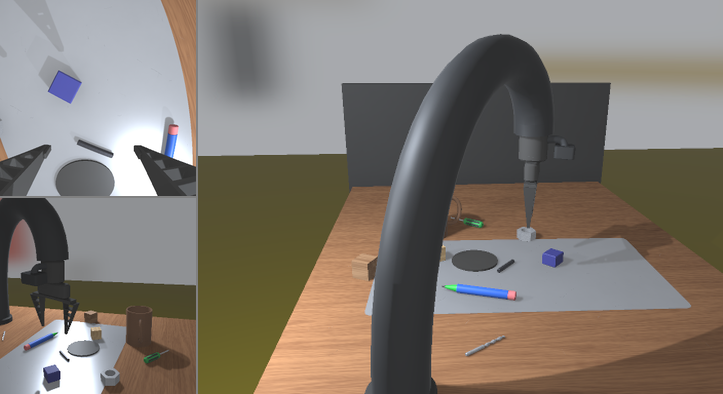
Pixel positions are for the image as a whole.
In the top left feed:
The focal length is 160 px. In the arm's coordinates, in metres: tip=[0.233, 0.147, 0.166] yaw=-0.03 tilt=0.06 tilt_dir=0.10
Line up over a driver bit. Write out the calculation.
Driver bit: at (94, 148)
Spot straight below the gripper: (88, 121)
Error right in the image: about 0.008 m
Error up in the image: about -0.040 m
Image right, in the arm's axes = (cos(yaw), sin(yaw)) = (cos(-0.03), sin(-0.03)) = (1.000, -0.030)
Image up, in the arm's axes = (-sin(yaw), cos(yaw)) = (0.030, 1.000)
Move = error right * image right + error up * image up = 0.008 * (1.000, -0.030) + (-0.040) * (0.030, 1.000) = (0.007, -0.040) m
Goal = tip + move = (0.233, 0.147) + (0.007, -0.040) = (0.240, 0.107) m
Length of the move = sqrt(0.007^2 + (-0.040)^2) = 0.041 m
Lined up before the move (within 0.02 m)? 0.041 >= 0.02, so no
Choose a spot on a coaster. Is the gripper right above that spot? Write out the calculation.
Coaster: at (85, 182)
Spot straight below the gripper: (88, 121)
Error right in the image: about -0.006 m
Error up in the image: about -0.103 m
Image right, in the arm's axes = (cos(yaw), sin(yaw)) = (cos(-0.03), sin(-0.03)) = (1.000, -0.030)
Image up, in the arm's axes = (-sin(yaw), cos(yaw)) = (0.030, 1.000)
Move = error right * image right + error up * image up = -0.006 * (1.000, -0.030) + (-0.103) * (0.030, 1.000) = (-0.009, -0.103) m
Goal = tip + move = (0.233, 0.147) + (-0.009, -0.103) = (0.224, 0.044) m
Length of the move = sqrt((-0.009)^2 + (-0.103)^2) = 0.103 m
Lined up (within 0.02 m)? 0.103 >= 0.02, so no
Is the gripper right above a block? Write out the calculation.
Block: at (64, 87)
Spot straight below the gripper: (88, 121)
Error right in the image: about -0.032 m
Error up in the image: about 0.050 m
Image right, in the arm's axes = (cos(yaw), sin(yaw)) = (cos(-0.03), sin(-0.03)) = (1.000, -0.030)
Image up, in the arm's axes = (-sin(yaw), cos(yaw)) = (0.030, 1.000)
Move = error right * image right + error up * image up = -0.032 * (1.000, -0.030) + 0.050 * (0.030, 1.000) = (-0.030, 0.051) m
Goal = tip + move = (0.233, 0.147) + (-0.030, 0.051) = (0.203, 0.198) m
Length of the move = sqrt((-0.030)^2 + 0.051^2) = 0.059 m
Lined up (within 0.02 m)? 0.059 >= 0.02, so no
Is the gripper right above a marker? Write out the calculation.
Marker: at (171, 140)
Spot straight below the gripper: (88, 121)
Error right in the image: about 0.128 m
Error up in the image: about -0.033 m
Image right, in the arm's axes = (cos(yaw), sin(yaw)) = (cos(-0.03), sin(-0.03)) = (1.000, -0.030)
Image up, in the arm's axes = (-sin(yaw), cos(yaw)) = (0.030, 1.000)
Move = error right * image right + error up * image up = 0.128 * (1.000, -0.030) + (-0.033) * (0.030, 1.000) = (0.127, -0.037) m
Goal = tip + move = (0.233, 0.147) + (0.127, -0.037) = (0.360, 0.110) m
Length of the move = sqrt(0.127^2 + (-0.037)^2) = 0.132 m
Lined up (within 0.02 m)? 0.132 >= 0.02, so no
